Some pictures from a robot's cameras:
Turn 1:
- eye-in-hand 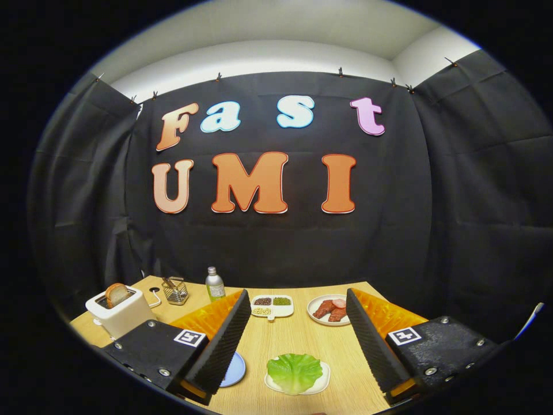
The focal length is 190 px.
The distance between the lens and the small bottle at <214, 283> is 56.2 centimetres.
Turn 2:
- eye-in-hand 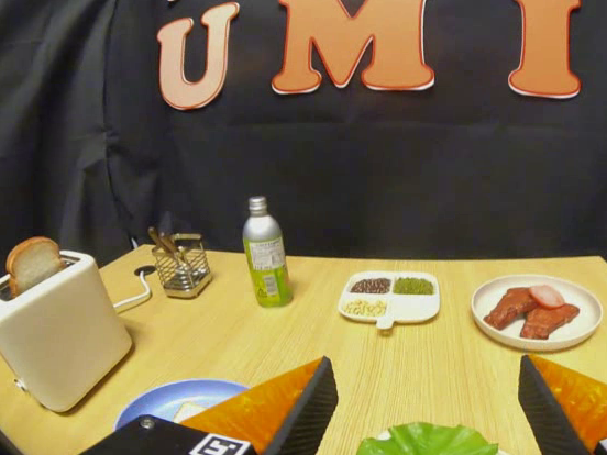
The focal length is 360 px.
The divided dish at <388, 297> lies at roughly 55.0 centimetres from the camera.
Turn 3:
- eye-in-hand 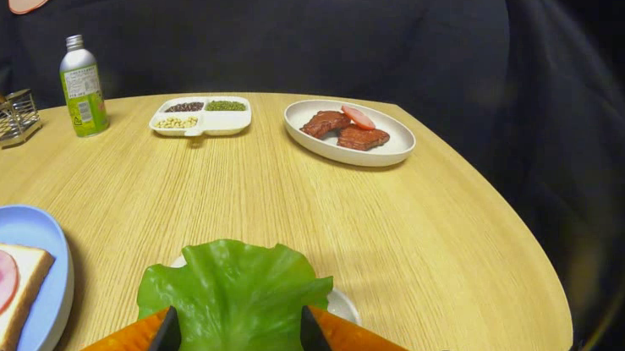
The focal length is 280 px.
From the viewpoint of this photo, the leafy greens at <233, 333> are 11.7 centimetres away.
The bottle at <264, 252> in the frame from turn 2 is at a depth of 55.7 centimetres.
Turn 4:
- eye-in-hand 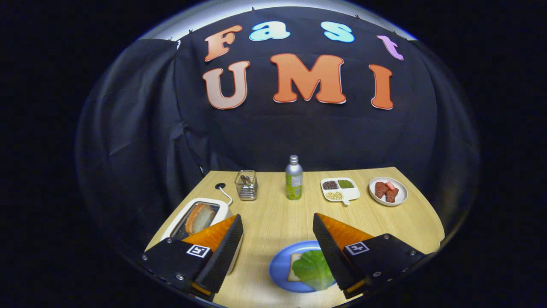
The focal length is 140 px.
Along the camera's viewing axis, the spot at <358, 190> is 51.5 centimetres out.
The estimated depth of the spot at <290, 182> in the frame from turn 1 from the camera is 83.5 centimetres.
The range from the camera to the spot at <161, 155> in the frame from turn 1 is 91.2 centimetres.
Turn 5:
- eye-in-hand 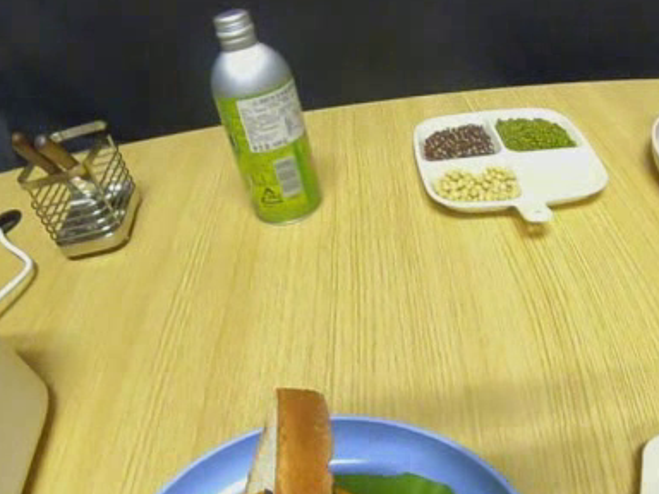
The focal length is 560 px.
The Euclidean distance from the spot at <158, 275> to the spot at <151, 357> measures 10.1 centimetres.
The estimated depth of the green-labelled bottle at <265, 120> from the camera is 41.3 centimetres.
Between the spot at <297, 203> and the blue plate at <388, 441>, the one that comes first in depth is the blue plate at <388, 441>.
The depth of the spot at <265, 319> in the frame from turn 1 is 52.9 centimetres.
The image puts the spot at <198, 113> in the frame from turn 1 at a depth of 88.1 centimetres.
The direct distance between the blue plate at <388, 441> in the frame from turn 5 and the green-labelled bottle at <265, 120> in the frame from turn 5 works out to 27.7 centimetres.
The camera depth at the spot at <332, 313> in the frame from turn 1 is 51.4 centimetres.
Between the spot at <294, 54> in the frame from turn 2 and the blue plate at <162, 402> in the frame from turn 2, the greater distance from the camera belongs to the spot at <294, 54> in the frame from turn 2.
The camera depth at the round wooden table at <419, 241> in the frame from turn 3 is 26.0 centimetres.
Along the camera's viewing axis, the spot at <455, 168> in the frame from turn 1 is 57.0 centimetres out.
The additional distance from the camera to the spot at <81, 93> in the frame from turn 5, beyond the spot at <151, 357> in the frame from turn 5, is 39.2 centimetres.
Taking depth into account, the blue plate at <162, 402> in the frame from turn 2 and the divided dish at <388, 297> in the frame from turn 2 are 38.6 centimetres apart.
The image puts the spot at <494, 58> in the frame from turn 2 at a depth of 57.3 centimetres.
